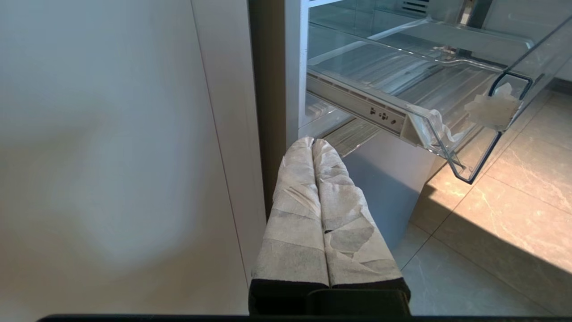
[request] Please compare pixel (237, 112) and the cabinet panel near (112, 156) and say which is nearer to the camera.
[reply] cabinet panel near (112, 156)
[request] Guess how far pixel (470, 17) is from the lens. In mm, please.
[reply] 675
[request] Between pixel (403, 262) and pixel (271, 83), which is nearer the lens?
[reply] pixel (271, 83)
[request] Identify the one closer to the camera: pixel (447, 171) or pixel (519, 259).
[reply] pixel (519, 259)
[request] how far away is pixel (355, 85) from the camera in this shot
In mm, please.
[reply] 433
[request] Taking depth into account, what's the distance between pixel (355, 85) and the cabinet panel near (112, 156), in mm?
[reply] 330
